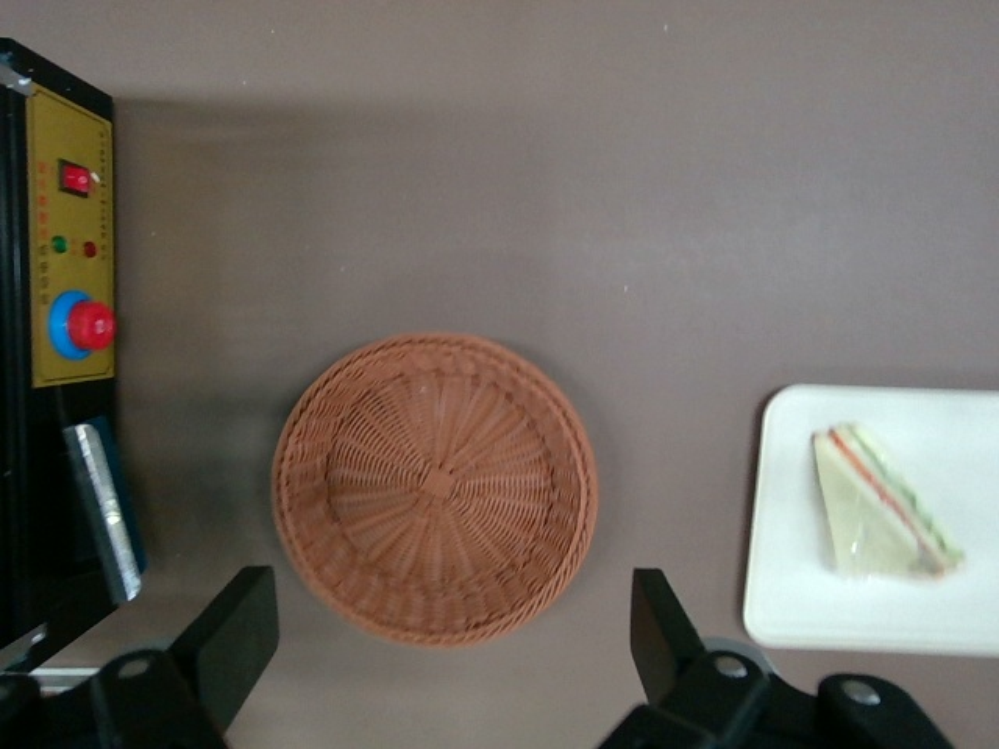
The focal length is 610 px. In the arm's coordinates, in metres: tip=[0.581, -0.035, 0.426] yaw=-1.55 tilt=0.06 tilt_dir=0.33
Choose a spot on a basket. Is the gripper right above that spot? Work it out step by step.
Basket: pixel (434, 487)
Where the gripper would land: (497, 393)
Offset right in the image: about -0.061 m
Offset up in the image: about -0.091 m
Image right, in the arm's axes = (cos(yaw), sin(yaw)) = (cos(-1.55), sin(-1.55)) = (0.021, -1.000)
Image up, in the arm's axes = (-sin(yaw), cos(yaw)) = (1.000, 0.021)
Move = offset right * image right + offset up * image up = -0.061 * (0.021, -1.000) + (-0.091) * (1.000, 0.021) = (-0.092, 0.059) m
Goal = tip + move = (0.581, -0.035) + (-0.092, 0.059) = (0.489, 0.024) m
Distance to move = sqrt((-0.092)^2 + 0.059^2) = 0.109 m
Lined up (within 0.02 m)? 0.109 >= 0.02, so no
